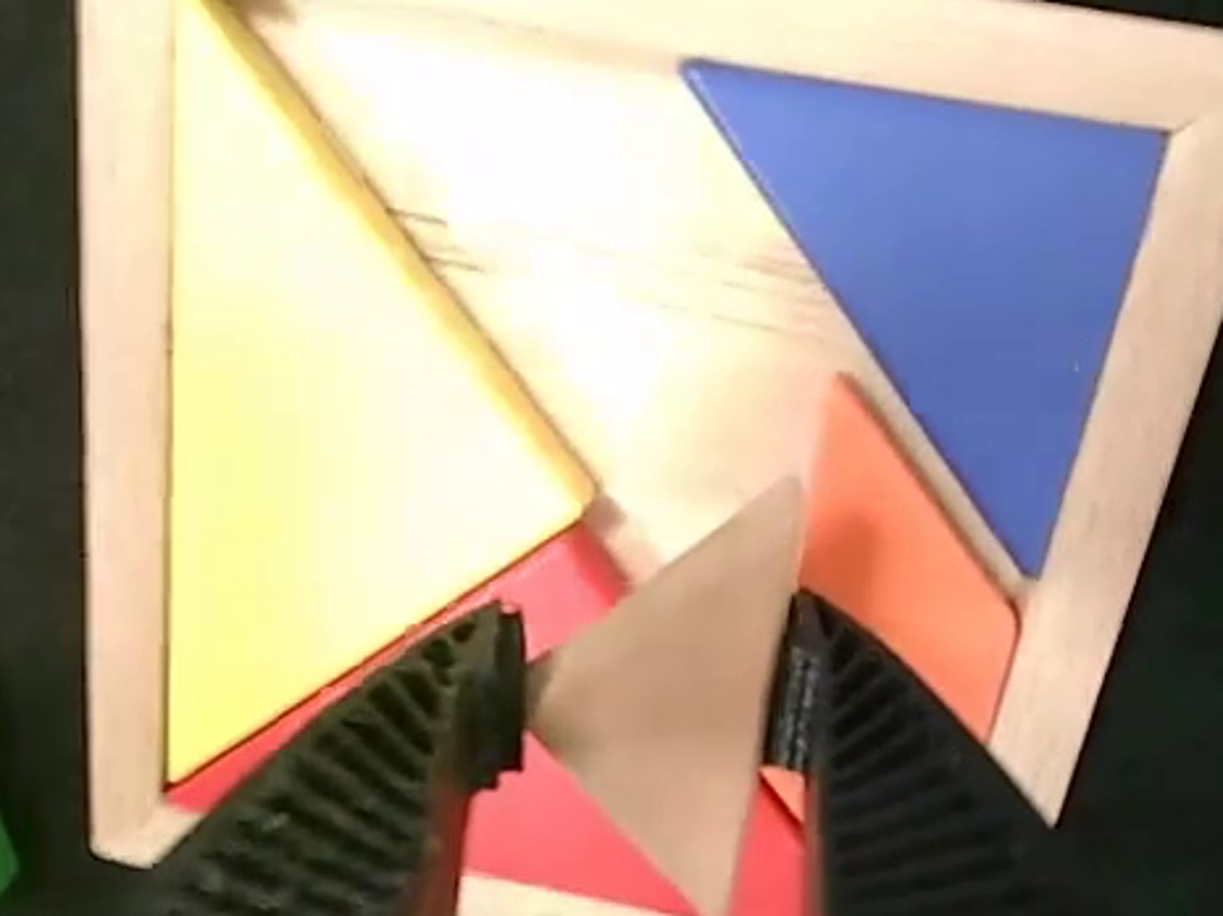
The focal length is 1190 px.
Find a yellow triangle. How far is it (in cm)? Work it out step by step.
Pixel: (319, 422)
Opposite edges: (171, 384), (521, 387)
Apparent size = √((521 - 171)² + (387 - 384)²) = 350 px
Physical size ≈ 4.3 cm
Distance = focal length × physical size / apparent size = 1190 × 4.3 / 350 = 14.6 cm
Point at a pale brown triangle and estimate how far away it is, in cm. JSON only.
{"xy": [682, 683], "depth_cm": 11.8}
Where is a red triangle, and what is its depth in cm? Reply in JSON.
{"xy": [579, 827], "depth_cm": 15.8}
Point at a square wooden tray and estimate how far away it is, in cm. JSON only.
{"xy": [124, 396], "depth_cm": 14.8}
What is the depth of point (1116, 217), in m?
0.124
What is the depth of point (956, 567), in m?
0.141
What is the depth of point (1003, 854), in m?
0.093
